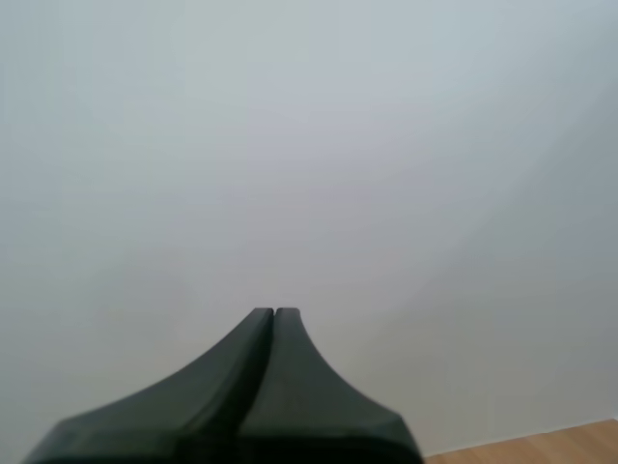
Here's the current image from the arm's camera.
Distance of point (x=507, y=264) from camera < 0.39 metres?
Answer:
No
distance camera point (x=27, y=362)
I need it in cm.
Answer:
The depth is 46.7 centimetres.
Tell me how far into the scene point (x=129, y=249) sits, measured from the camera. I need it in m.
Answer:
It's about 0.467 metres away.
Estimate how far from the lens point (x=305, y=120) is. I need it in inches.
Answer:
That's 18.5 inches.
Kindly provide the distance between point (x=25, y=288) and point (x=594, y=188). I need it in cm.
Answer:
Around 75.9 centimetres.
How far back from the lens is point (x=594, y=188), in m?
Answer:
Maybe 0.516 metres.
